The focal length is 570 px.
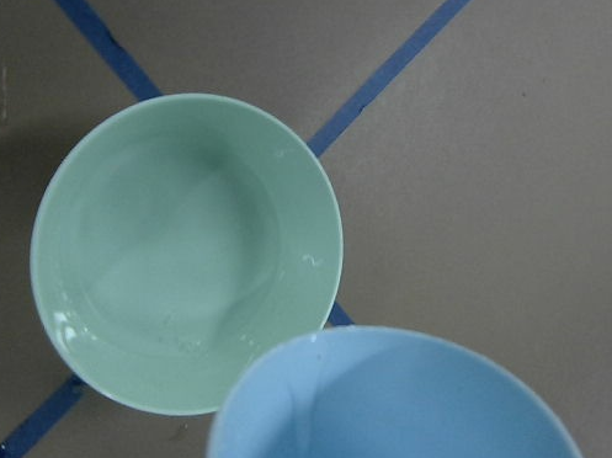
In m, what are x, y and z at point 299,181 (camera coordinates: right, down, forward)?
(-0.003, -0.020, 0.243)

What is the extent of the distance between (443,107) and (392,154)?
0.04 metres

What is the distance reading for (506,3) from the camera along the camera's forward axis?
0.34 metres

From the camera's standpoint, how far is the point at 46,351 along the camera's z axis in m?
0.23

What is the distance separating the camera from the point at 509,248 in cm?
35.0

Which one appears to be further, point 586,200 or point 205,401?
point 586,200

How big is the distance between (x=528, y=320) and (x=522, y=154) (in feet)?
0.35

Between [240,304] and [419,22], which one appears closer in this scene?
[240,304]

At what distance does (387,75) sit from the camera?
30.0cm

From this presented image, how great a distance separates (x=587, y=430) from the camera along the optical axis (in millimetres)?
394

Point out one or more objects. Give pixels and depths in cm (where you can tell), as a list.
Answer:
- cup [404,445]
- bowl [120,335]: 23.7 cm

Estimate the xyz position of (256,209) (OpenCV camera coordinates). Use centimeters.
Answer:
(-2.3, -0.9, 26.1)

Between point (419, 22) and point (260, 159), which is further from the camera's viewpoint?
point (419, 22)

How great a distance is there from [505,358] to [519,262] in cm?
6.1

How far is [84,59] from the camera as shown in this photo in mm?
231

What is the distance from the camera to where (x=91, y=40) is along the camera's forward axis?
23.1 centimetres

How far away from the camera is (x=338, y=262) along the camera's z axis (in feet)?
0.80

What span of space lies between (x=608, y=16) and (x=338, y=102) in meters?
0.23
